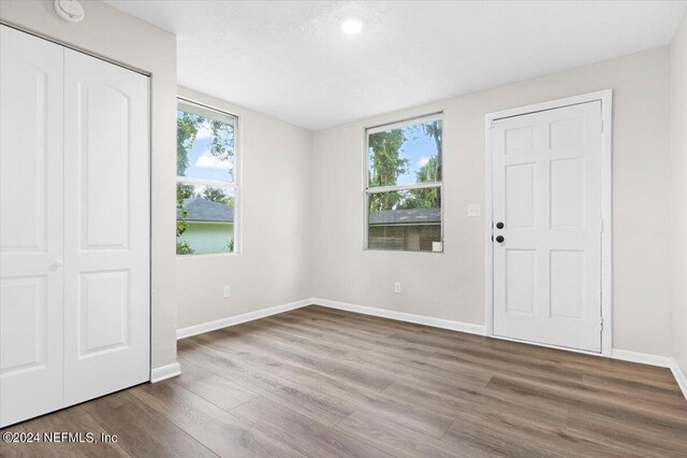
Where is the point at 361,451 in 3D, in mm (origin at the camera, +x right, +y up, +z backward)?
(86, -1074, -1650)

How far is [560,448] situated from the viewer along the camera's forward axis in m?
1.67

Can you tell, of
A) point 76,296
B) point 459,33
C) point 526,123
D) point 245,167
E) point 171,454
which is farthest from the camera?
point 245,167

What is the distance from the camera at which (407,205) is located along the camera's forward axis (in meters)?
4.22

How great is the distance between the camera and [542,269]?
319 centimetres

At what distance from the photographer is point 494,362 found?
2.77 m

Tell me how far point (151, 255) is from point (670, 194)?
393 cm

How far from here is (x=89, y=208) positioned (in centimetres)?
214

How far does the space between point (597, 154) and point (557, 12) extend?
1.28 m

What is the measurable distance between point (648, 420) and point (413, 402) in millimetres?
1302

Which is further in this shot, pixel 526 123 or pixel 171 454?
pixel 526 123

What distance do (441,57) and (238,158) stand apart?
8.02 feet

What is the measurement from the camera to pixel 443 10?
226 cm

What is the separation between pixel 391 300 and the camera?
4.22 m

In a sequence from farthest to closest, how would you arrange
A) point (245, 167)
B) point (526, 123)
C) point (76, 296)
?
point (245, 167)
point (526, 123)
point (76, 296)

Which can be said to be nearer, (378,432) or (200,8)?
(378,432)

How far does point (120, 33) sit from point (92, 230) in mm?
1311

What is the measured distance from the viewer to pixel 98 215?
2.18 m

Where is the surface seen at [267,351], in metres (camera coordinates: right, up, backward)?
(-0.68, -1.09, -3.04)

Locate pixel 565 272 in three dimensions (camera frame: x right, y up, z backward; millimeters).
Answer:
(2007, -394, -3084)

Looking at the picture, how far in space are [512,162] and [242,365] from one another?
10.1 ft

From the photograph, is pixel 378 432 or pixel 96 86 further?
pixel 96 86

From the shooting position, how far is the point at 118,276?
2262 mm
